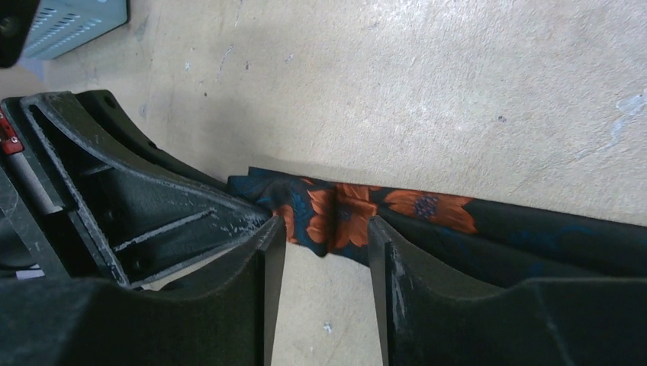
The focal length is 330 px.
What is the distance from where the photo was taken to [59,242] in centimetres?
15.2

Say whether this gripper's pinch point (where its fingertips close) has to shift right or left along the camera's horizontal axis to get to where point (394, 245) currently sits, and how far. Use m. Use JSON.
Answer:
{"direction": "right", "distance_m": 0.022}

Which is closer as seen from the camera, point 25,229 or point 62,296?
point 62,296

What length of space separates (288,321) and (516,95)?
173 mm

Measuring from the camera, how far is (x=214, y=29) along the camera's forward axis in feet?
0.74

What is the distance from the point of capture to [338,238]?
0.17m

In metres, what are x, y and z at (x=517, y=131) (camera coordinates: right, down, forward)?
(0.068, -0.021, 0.120)

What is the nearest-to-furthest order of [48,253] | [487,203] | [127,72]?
[487,203], [48,253], [127,72]

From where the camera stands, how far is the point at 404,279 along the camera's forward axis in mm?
86

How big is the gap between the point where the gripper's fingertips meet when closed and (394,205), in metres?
0.03

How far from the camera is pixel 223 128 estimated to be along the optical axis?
22.9 centimetres

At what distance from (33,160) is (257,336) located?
0.13m

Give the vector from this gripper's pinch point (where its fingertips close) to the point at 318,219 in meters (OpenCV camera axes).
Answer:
(-0.004, 0.000, 0.012)

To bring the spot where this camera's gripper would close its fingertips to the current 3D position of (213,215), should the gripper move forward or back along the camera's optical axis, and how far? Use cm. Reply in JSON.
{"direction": "forward", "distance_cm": 2.9}

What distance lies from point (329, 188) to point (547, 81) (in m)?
0.10

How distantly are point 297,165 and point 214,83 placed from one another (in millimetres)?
97

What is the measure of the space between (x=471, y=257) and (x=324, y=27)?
5.11 inches

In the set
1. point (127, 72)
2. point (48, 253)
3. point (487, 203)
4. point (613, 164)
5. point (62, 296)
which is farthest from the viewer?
point (127, 72)

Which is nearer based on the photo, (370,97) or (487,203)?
(487,203)

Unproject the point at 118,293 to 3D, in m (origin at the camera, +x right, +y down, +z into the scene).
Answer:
(-0.026, 0.013, 0.040)

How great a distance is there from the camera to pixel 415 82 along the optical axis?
142mm

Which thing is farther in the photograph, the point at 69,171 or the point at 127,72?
the point at 127,72

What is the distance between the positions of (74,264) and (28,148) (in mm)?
56

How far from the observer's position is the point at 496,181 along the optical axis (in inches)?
4.95

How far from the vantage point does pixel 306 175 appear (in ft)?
0.61

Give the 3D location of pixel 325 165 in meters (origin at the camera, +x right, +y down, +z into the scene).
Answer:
(-0.002, -0.012, 0.177)

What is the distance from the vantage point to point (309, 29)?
0.17 m
